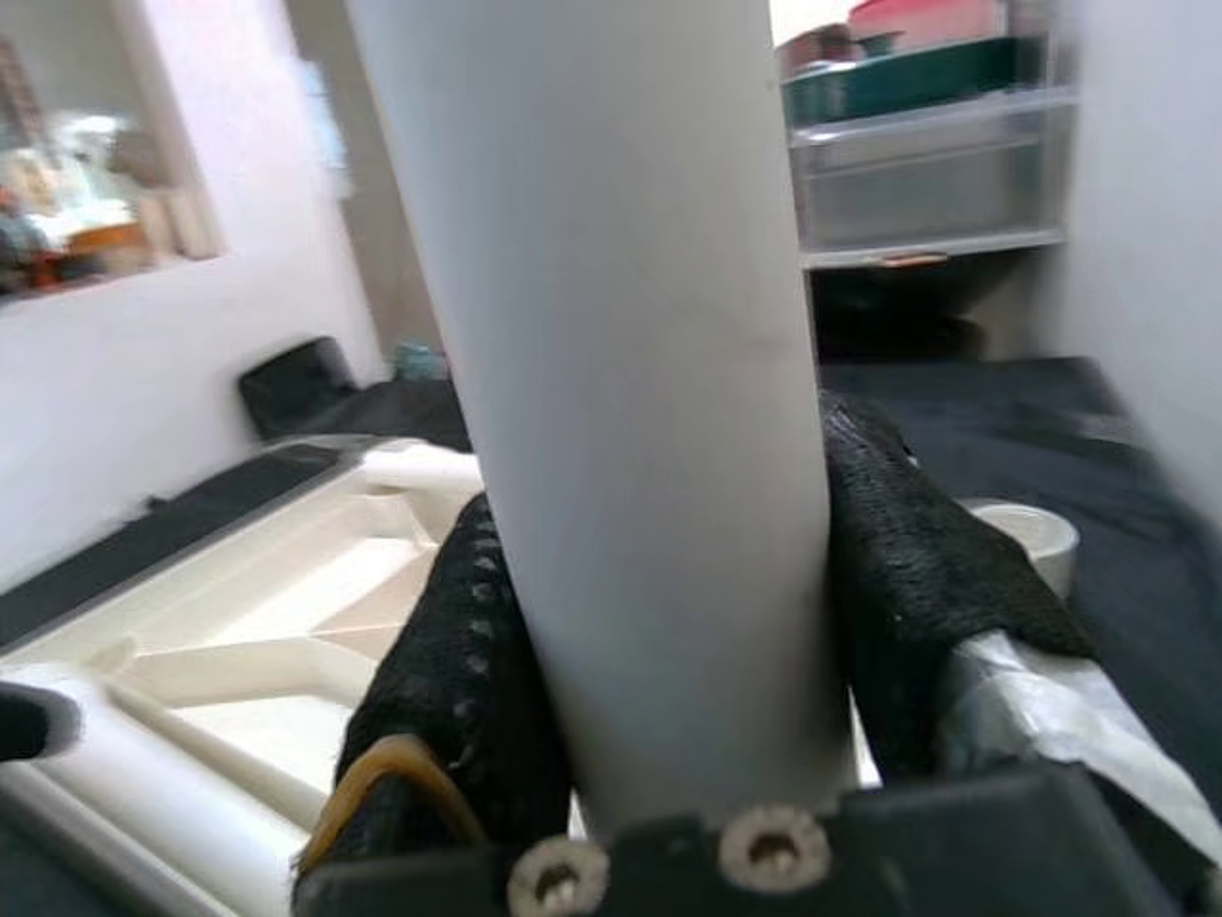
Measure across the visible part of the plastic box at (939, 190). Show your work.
Physical size: about 16.2 cm
Endpoints: (929, 110), (947, 252)
Size in pixels = sqrt((947 - 929)^2 + (252 - 110)^2) = 143 px
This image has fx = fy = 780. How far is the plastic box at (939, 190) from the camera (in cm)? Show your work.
Distance = focal length * physical size / size in pixels = 780 * 16.2 / 143 = 88.4 cm
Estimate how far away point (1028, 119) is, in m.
0.846
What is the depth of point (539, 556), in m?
0.065
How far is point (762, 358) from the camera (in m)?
0.061
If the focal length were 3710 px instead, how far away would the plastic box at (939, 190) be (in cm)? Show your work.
Distance = focal length * physical size / size in pixels = 3710 * 16.2 / 143 = 420.3 cm
